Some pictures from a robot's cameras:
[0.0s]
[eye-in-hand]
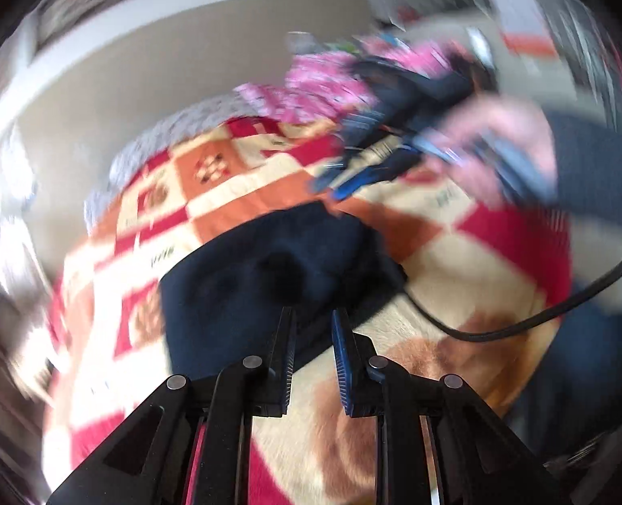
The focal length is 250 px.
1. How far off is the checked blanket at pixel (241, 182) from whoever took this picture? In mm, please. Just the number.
495
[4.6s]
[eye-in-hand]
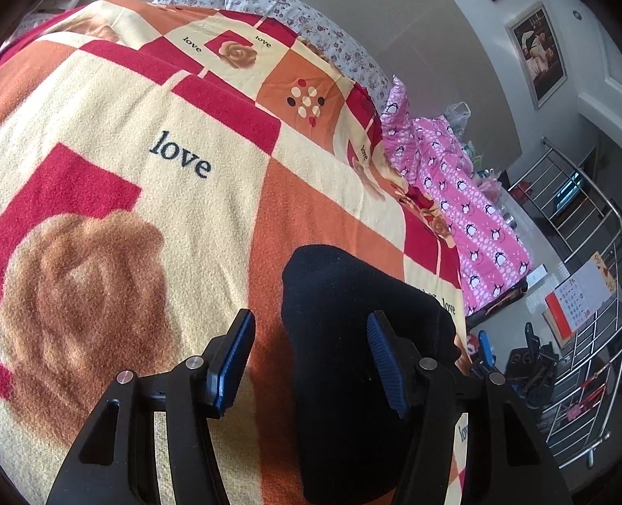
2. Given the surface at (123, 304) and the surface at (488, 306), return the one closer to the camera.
surface at (123, 304)
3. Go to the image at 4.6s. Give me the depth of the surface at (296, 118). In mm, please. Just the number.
539
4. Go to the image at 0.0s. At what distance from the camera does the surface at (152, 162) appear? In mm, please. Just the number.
864
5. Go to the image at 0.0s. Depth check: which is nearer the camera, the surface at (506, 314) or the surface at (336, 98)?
surface at (506, 314)
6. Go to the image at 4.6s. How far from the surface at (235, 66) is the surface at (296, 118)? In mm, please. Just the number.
201
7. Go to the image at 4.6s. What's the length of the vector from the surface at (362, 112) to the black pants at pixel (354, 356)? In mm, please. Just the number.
866
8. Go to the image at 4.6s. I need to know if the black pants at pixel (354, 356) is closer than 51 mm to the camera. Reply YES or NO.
NO
